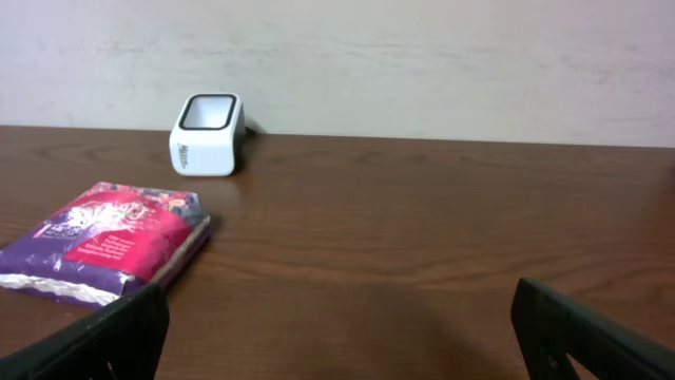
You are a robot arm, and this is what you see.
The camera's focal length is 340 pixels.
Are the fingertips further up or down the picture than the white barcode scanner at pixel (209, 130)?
down

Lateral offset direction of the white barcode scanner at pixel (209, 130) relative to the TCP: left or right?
left

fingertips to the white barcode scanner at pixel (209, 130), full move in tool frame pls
0.171 metres left; 0.048 metres down; 0.378 metres forward

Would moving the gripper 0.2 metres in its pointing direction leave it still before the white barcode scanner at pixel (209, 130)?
yes

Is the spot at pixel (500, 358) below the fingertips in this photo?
yes

